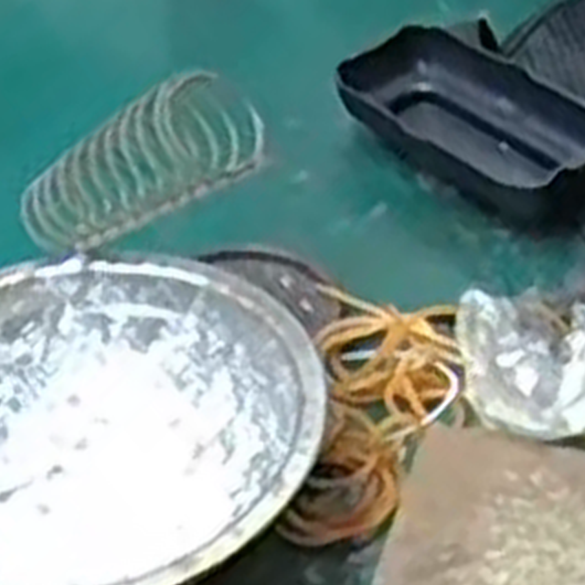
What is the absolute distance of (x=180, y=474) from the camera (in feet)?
1.35

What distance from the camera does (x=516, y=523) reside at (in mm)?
385

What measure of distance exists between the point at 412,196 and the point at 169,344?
0.14 meters

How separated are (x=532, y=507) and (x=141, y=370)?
122 millimetres

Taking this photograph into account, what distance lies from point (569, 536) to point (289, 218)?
17.5 cm

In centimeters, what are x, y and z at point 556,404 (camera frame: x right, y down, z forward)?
(7.5, 3.2, 41.0)

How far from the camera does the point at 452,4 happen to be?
74.4 centimetres

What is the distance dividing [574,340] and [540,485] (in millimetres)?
50

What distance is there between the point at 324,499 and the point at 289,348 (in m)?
0.04

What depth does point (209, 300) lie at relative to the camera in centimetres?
41.8

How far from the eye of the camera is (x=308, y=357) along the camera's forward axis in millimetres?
390

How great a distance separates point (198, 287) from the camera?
42.0cm

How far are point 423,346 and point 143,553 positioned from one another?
0.10 meters

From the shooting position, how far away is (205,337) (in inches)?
16.53

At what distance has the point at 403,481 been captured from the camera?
40.2 centimetres

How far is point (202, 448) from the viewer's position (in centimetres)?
41.5

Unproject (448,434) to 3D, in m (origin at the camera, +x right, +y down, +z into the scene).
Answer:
(0.045, 0.040, 0.416)

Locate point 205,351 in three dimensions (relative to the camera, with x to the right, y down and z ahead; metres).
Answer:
(-0.025, 0.017, 0.421)
